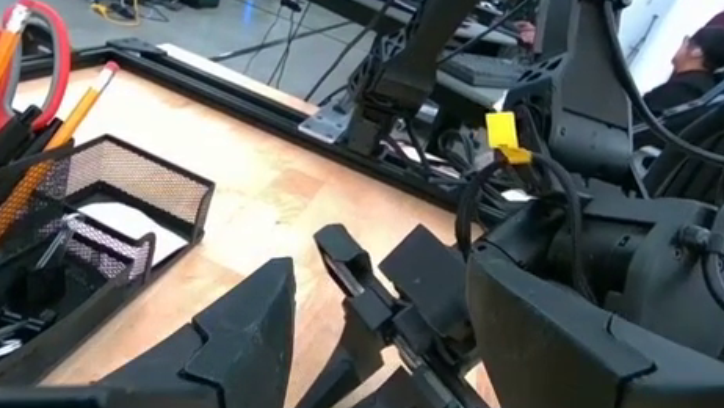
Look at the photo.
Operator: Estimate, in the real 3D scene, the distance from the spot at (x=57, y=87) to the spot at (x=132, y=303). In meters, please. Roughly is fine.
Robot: 0.15 m.
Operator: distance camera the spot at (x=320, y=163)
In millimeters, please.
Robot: 635 mm.
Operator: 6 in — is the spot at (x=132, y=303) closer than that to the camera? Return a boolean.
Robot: False
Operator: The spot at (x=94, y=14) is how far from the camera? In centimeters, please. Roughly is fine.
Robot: 345 cm.
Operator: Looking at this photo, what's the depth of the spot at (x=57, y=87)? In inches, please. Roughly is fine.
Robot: 11 in.
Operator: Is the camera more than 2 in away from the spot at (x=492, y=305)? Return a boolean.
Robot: True
